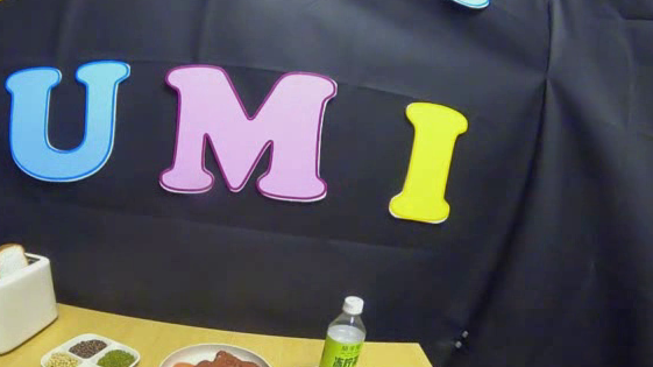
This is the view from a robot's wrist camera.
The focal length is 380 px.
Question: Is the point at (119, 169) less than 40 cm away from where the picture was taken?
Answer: No.

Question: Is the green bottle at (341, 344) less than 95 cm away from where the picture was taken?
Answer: Yes.

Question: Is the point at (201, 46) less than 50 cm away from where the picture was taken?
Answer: No.

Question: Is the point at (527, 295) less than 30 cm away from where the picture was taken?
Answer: No.

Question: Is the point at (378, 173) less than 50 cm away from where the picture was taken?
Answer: No.

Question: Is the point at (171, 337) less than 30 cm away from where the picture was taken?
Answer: No.

